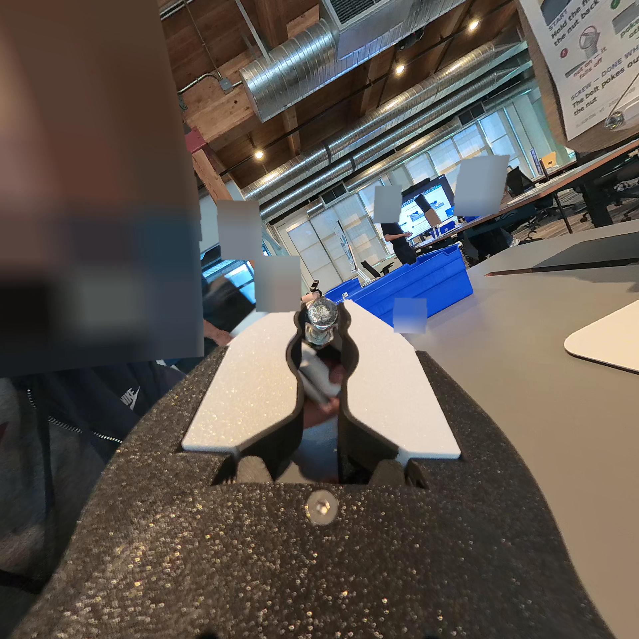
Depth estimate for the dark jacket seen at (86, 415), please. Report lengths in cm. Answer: I'd estimate 26 centimeters.
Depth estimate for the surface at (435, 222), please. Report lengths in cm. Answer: I'd estimate 345 centimeters.
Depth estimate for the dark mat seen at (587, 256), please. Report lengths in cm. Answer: I'd estimate 41 centimeters.
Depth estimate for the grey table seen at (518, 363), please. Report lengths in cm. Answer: I'd estimate 26 centimeters.
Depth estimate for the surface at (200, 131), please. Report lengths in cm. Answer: I'd estimate 292 centimeters.
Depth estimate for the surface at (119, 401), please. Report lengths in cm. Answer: I'd estimate 29 centimeters.
